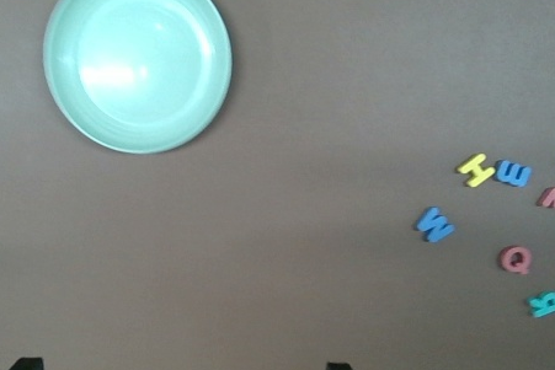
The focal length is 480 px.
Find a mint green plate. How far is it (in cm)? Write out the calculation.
Location: (135, 39)
Edge pixels: (43, 57), (230, 57)
Apparent size = 230 - 43 = 187 px
Actual size ≈ 20.1 cm
Depth = focal length × actual size / apparent size = 480 × 20.1 / 187 = 51.6 cm
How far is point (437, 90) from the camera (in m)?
0.543
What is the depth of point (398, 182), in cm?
56.3
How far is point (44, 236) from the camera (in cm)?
57.4
